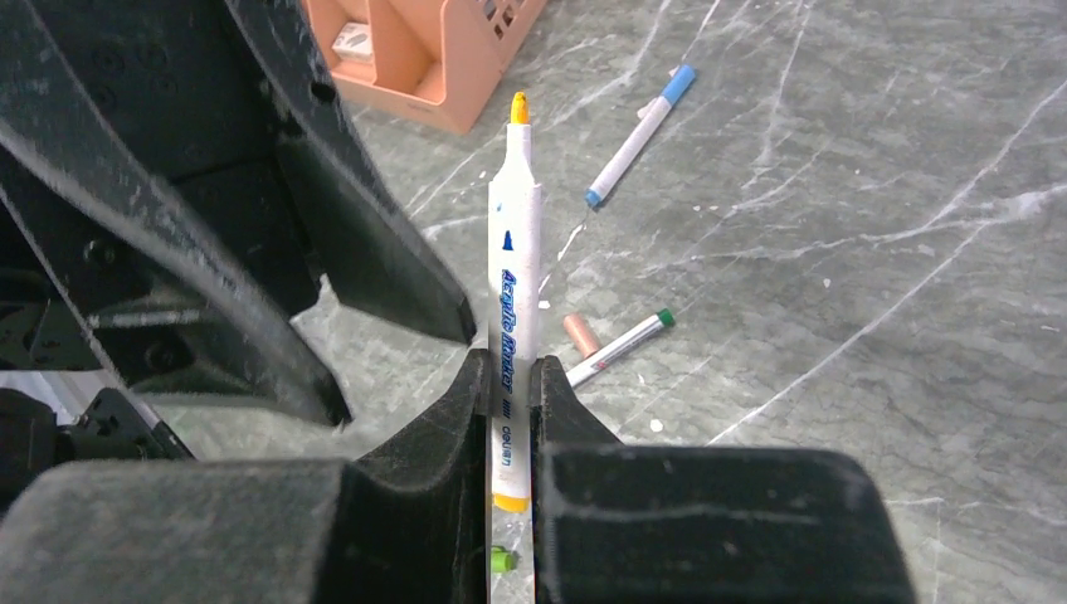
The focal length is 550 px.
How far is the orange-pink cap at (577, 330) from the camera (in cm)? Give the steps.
Actual size ≈ 3.0 cm
Edge pixels: (568, 315), (593, 353)
Size in pixels = √((593 - 568)² + (353 - 315)²) = 45 px
Distance = focal length × actual size / size in pixels = 550 × 3.0 / 45 = 36.7 cm
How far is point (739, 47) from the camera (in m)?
0.39
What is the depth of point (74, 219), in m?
0.13
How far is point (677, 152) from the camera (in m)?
0.38
